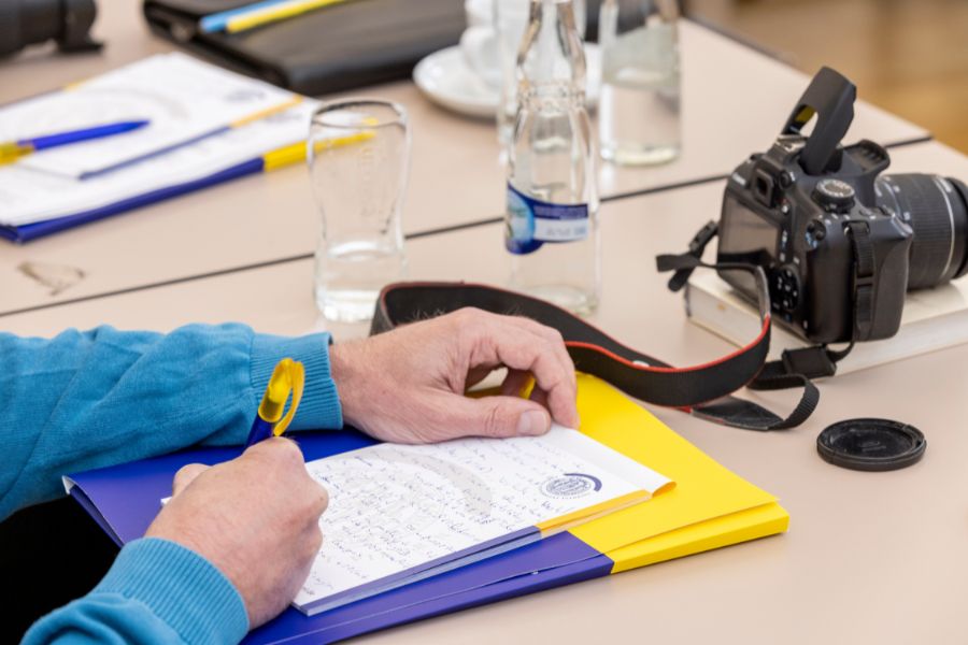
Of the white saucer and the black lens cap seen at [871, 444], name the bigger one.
white saucer
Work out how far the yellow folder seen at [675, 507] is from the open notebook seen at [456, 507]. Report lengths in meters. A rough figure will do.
0.11
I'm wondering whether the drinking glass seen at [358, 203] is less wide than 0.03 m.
No.
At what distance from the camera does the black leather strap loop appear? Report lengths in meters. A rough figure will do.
1.20
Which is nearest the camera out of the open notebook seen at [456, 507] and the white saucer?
open notebook
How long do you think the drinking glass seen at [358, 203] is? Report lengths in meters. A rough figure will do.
0.14
